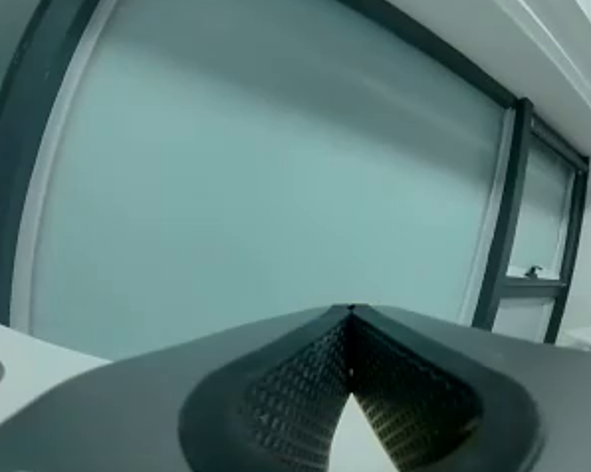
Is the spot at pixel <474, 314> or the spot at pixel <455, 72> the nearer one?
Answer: It looks like the spot at pixel <455, 72> is nearer.
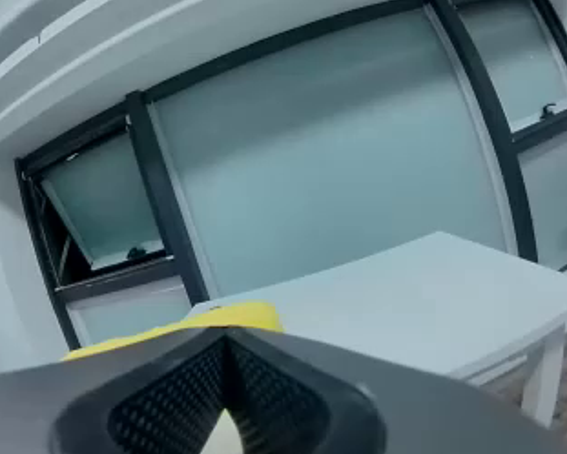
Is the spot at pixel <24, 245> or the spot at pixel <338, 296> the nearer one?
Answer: It looks like the spot at pixel <338, 296> is nearer.
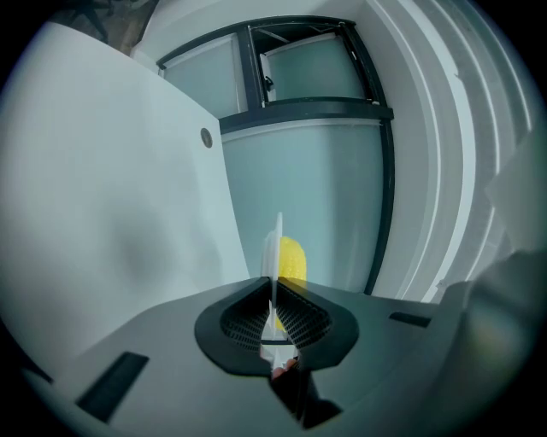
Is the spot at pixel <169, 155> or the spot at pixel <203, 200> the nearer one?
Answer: It looks like the spot at pixel <169, 155> is nearer.
